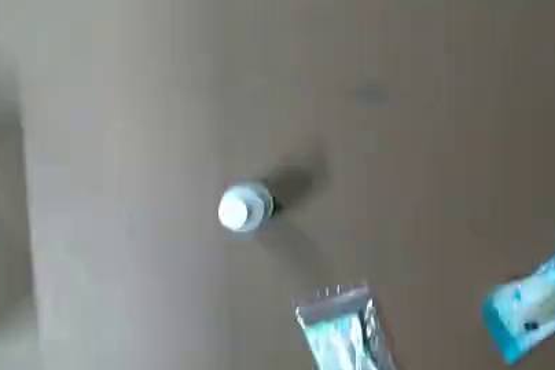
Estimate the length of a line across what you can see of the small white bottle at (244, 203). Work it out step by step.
True size ~ 4.9 cm
Edges: (233, 185), (259, 227)
Size in pixels = sqrt((259 - 233)**2 + (227 - 185)**2) = 49 px
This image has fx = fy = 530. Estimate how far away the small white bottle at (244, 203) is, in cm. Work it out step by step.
Depth = focal length * true size / size in pixels = 530 * 4.9 / 49 = 53.0 cm
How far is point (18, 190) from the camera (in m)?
0.616
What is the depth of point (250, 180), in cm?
59.9
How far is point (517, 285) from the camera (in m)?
0.588
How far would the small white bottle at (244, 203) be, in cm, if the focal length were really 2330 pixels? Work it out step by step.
Depth = focal length * true size / size in pixels = 2330 * 4.9 / 49 = 233.0 cm
